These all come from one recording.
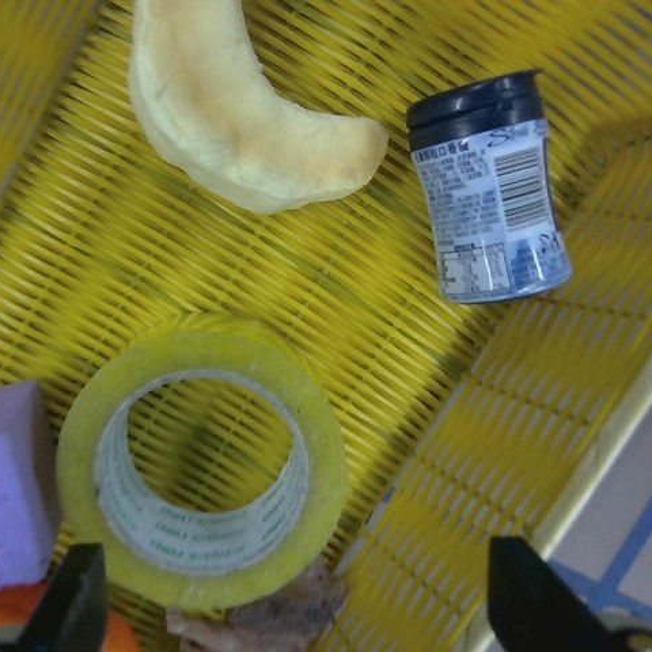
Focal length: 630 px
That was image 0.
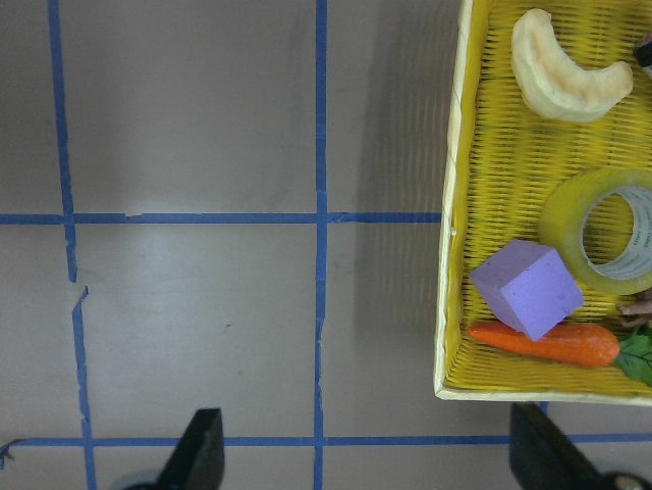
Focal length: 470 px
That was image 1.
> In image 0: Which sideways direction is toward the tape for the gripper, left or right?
left
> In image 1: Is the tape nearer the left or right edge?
right
